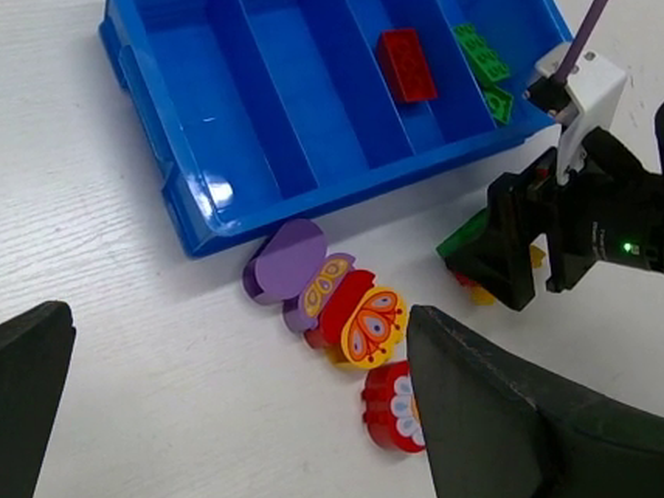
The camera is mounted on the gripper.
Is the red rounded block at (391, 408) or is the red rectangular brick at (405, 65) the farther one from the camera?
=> The red rectangular brick is further away.
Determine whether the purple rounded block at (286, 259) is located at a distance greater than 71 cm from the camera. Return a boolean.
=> False
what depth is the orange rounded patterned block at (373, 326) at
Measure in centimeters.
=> Around 43.8 cm.
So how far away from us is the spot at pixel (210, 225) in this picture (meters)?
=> The depth is 0.346 m.
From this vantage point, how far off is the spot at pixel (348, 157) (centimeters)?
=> It's roughly 49.2 cm from the lens.
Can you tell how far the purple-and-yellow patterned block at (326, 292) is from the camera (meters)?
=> Somewhere near 0.428 m.
